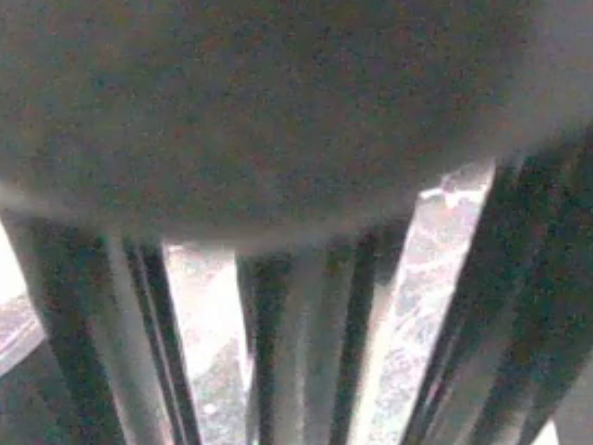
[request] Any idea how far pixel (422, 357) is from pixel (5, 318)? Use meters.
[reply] 0.27m
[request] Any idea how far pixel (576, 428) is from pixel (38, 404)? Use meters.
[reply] 0.07m
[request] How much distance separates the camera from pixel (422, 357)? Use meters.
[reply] 0.36m
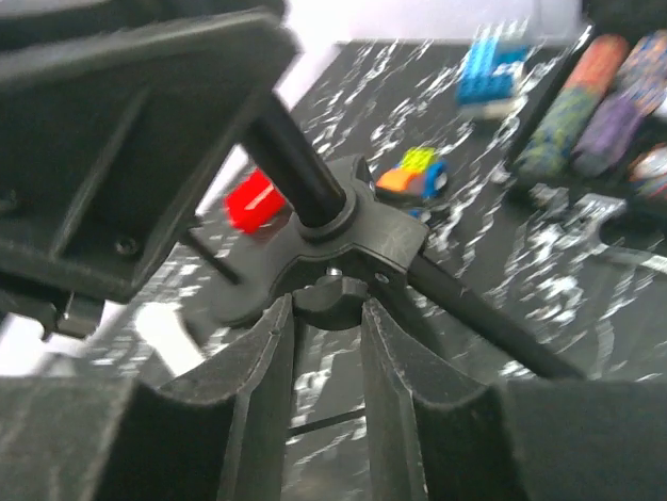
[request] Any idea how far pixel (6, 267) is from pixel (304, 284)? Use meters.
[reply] 0.09m
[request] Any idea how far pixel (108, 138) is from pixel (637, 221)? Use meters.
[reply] 0.40m
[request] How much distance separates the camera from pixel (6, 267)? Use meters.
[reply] 0.10m
